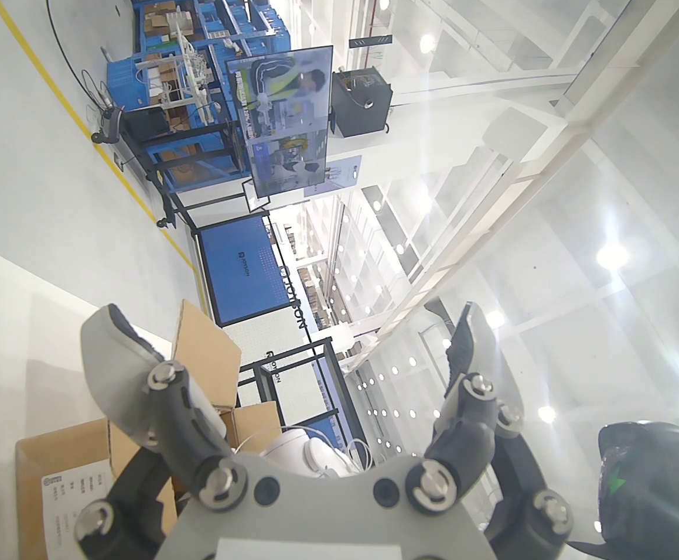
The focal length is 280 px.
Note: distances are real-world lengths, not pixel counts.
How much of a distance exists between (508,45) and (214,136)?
313.6 cm

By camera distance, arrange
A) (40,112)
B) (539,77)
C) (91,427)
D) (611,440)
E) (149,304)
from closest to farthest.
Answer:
(91,427)
(611,440)
(40,112)
(149,304)
(539,77)

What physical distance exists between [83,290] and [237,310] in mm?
2085

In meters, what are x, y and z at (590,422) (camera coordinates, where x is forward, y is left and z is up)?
(3.792, -3.593, -2.021)

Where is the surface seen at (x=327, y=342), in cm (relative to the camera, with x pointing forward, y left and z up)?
(127.0, 5.4, -28.4)

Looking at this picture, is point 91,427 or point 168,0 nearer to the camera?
point 91,427

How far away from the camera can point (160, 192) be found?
2.718 meters

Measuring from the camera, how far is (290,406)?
305.6 centimetres

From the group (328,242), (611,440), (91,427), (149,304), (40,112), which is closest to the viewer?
(91,427)

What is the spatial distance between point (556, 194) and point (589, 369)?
2.442 m

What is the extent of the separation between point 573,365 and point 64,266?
5.564 metres

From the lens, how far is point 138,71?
2336mm

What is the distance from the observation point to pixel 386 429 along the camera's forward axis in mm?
5899

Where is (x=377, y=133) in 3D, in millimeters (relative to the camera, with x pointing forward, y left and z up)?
(3434, -456, 1761)

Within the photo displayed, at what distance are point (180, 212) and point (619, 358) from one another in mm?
5851

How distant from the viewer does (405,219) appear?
5.084 m

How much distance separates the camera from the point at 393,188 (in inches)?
192.42

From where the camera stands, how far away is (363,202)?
510.1 centimetres

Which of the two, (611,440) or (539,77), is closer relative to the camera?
(611,440)

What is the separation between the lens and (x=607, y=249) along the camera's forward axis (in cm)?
341.3

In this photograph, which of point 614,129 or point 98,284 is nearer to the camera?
point 98,284

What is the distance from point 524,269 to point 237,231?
4306 mm

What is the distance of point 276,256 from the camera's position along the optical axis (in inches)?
149.60
